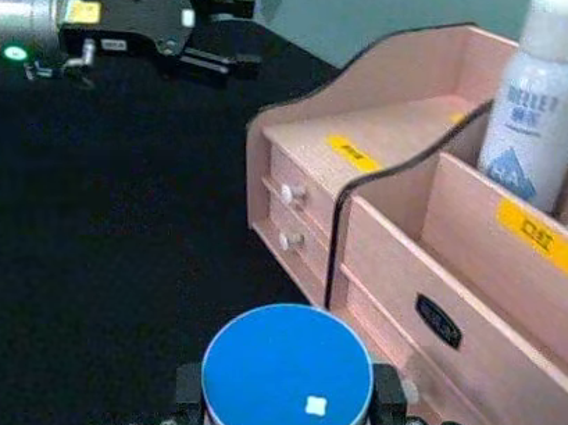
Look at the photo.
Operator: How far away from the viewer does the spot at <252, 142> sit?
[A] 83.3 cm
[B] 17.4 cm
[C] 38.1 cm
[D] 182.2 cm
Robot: [C]
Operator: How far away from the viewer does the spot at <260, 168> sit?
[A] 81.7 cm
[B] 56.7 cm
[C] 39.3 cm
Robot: [C]
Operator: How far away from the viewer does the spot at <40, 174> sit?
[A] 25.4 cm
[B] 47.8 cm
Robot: [B]
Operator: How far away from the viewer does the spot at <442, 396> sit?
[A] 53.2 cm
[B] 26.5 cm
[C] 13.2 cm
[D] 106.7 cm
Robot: [B]
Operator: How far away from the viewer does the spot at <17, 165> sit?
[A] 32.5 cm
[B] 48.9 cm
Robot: [B]
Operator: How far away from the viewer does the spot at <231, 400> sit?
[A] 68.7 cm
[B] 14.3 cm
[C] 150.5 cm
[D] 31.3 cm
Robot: [B]
